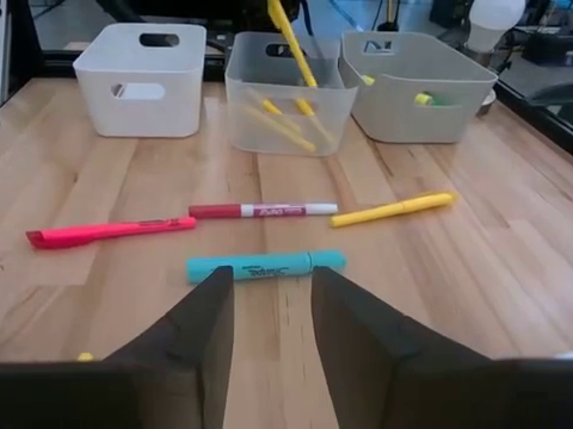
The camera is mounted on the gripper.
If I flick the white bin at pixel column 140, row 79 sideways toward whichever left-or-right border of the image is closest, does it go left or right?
left
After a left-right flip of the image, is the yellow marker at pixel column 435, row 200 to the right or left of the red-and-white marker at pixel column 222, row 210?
left
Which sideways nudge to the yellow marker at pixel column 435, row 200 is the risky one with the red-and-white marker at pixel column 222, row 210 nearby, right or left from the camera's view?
left
